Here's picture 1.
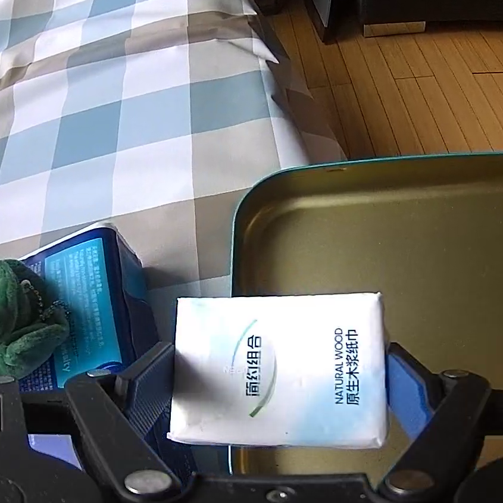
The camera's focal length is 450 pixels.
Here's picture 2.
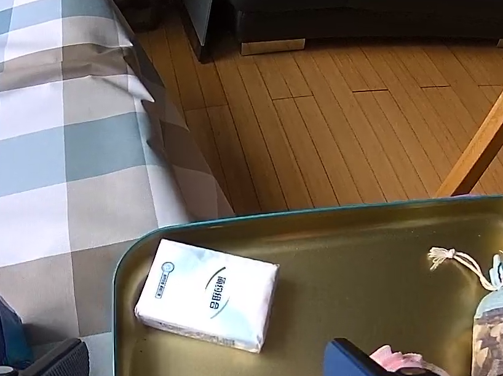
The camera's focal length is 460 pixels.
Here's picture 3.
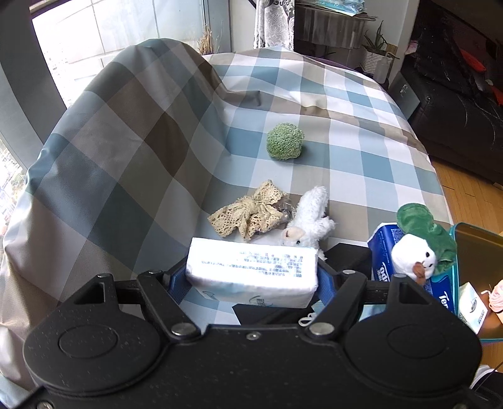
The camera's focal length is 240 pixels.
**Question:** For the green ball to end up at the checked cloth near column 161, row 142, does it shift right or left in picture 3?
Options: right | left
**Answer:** left

